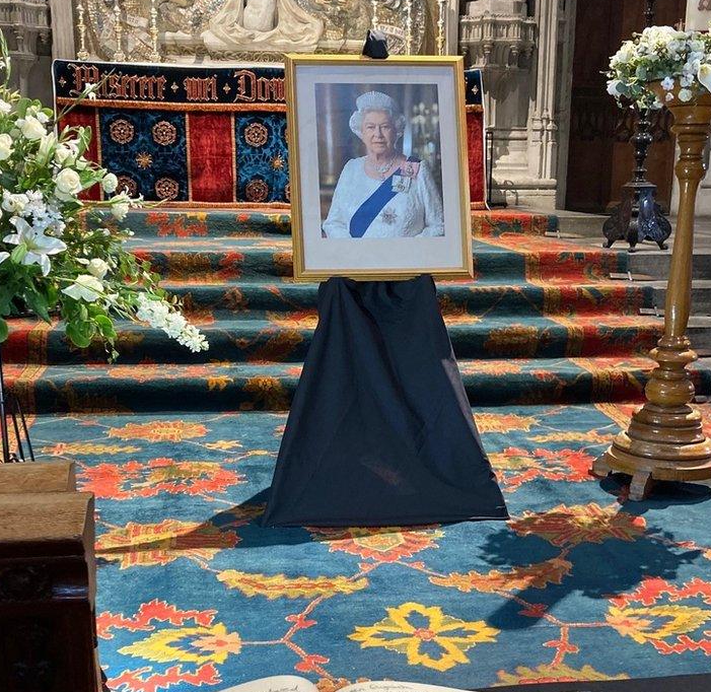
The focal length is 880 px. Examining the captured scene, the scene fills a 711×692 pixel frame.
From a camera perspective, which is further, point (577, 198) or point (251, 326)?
point (577, 198)

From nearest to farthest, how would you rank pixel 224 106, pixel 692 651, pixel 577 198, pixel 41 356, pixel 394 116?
1. pixel 692 651
2. pixel 394 116
3. pixel 41 356
4. pixel 224 106
5. pixel 577 198

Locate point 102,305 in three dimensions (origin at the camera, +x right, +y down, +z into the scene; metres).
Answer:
(-0.63, -0.10, 2.20)

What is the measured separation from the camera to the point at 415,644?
242cm

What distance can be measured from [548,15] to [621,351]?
4657 mm

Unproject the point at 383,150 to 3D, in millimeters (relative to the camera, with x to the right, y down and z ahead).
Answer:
(98, -672, 3034)

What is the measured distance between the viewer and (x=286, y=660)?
2.34 metres

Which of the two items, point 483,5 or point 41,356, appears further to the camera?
point 483,5

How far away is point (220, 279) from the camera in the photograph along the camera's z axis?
5.34 metres

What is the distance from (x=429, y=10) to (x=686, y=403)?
5.86 meters

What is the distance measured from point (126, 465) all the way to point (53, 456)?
0.33 meters

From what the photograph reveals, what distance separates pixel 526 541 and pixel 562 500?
1.36 feet

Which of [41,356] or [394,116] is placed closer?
[394,116]

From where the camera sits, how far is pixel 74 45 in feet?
25.7

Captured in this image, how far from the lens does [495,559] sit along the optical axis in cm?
292

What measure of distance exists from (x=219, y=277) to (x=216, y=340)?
630mm

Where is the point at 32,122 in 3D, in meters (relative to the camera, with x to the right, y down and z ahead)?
(-0.73, -0.50, 1.98)

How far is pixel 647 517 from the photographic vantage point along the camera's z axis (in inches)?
129

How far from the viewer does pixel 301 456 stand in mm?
3161

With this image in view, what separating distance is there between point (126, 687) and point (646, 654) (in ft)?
4.49

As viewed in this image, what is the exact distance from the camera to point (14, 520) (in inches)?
47.7

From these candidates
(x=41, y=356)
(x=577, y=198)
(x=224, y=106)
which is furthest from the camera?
(x=577, y=198)

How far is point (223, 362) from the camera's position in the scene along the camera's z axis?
483cm
